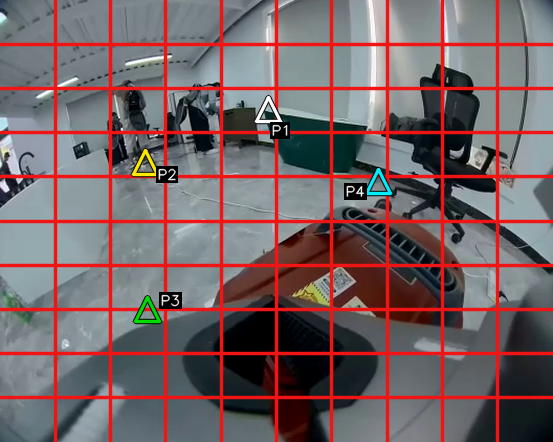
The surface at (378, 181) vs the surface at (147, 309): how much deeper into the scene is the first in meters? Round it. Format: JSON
{"value_m": 1.0}
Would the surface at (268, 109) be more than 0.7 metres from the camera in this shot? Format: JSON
{"value": true}
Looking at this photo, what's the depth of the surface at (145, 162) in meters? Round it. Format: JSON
{"value_m": 2.7}
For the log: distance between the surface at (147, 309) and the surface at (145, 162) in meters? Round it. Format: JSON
{"value_m": 3.5}
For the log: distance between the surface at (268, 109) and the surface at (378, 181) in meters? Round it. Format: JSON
{"value_m": 1.5}
